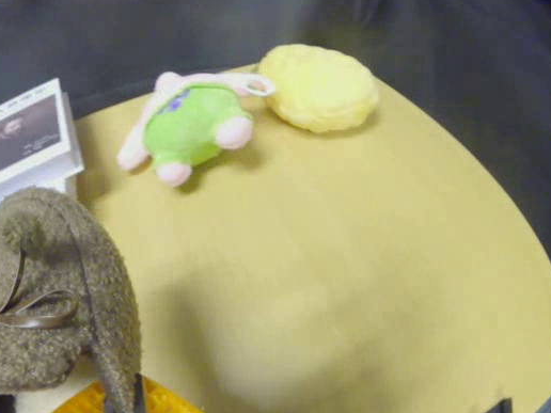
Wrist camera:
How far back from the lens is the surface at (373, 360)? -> Approx. 31.2 cm.
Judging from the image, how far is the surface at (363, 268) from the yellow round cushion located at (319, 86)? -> Approx. 27.3 cm.
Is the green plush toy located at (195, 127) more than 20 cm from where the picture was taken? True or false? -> True.
